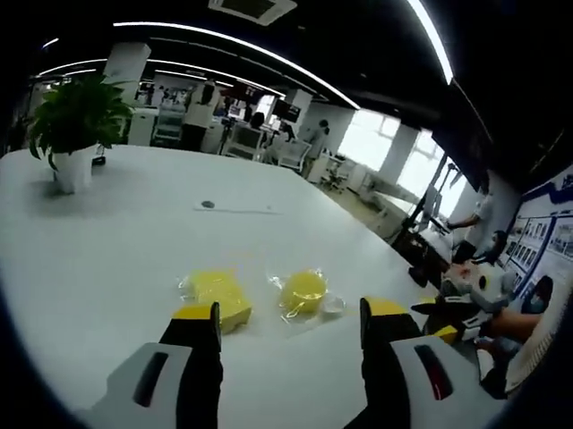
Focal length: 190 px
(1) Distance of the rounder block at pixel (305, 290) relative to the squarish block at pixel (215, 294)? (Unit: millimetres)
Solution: ~159 millimetres
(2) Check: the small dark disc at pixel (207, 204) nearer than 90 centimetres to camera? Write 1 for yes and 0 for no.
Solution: 1
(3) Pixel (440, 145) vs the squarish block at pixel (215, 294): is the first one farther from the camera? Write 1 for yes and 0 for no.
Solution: 1
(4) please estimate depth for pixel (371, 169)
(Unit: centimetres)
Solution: ~488.1 centimetres
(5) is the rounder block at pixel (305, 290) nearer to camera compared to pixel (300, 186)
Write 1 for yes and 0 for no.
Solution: 1
